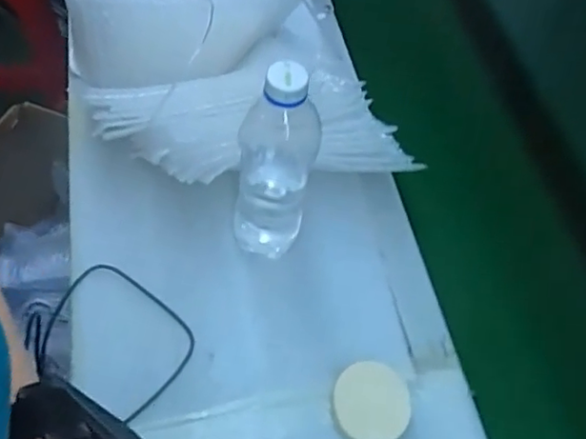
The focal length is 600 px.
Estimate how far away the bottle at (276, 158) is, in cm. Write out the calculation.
Edges: (285, 59), (271, 258)
Physical span ≈ 16.8 cm
Span in the image = sqrt((285 - 271)^2 + (258 - 59)^2) = 199 px
Depth = focal length * physical span / span in the image = 600 * 16.8 / 199 = 50.7 cm
